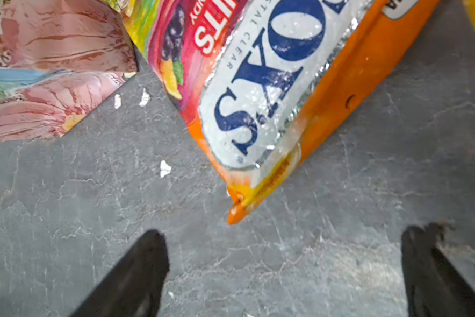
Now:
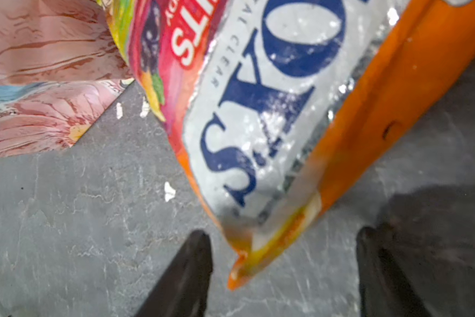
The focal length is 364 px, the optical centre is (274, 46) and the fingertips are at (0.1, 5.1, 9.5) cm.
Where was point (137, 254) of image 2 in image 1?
[128, 227]
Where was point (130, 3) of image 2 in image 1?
[153, 6]
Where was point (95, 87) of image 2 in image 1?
[99, 79]
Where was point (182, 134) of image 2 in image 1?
[198, 106]
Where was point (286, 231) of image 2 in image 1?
[275, 175]
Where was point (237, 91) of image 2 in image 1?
[247, 71]
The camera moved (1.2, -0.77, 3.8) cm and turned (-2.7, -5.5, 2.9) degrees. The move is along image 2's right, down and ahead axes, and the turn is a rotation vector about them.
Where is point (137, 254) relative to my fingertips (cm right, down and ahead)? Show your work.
Match in image 1: (128, 227)
Lens distortion: small
With the camera's turn undone = (128, 227) rotated by (2.7, 5.5, -2.9) degrees = (178, 207)
Shift in y = 207 − 254 = -47 px
Pixels from centre = 207 − 46 = 161 px
Depth = (focal length × move down − pixels from centre × move ahead) / shift = (364 × (-0.77) − 161 × 3.8) / (-47) = (-280.28 − 611.8) / (-47) = -892.08 / (-47) = 19.0 cm
Right of the camera ≈ -7.2 cm
Down from the camera ≈ 10.2 cm
From the fingertips = (right, down, depth) − fingertips = (-7.2, 10.2, 19.0) − (0.1, 5.1, 9.5) = (-7.3, 5.1, 9.5) cm
Would the fingertips close on that exact spot? no
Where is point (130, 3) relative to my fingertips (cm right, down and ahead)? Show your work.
Match in image 1: (153, 6)
Lens distortion: small
With the camera's turn undone = (153, 6) rotated by (2.7, 5.5, -2.9) degrees = (188, -5)
Shift in x = 188 − 130 = 58 px
Pixels from centre = 188 − 274 = -86 px
Depth = (focal length × move right − pixels from centre × move ahead) / shift = (364 × 1.2 − (-86) × 3.8) / 58 = (436.8 − (-326.8)) / 58 = 763.6 / 58 = 13.2 cm
Right of the camera ≈ -5.3 cm
Down from the camera ≈ -1.4 cm
From the fingertips = (right, down, depth) − fingertips = (-5.3, -1.4, 13.2) − (0.1, 5.1, 9.5) = (-5.4, -6.5, 3.7) cm
Would the fingertips close on that exact spot? no
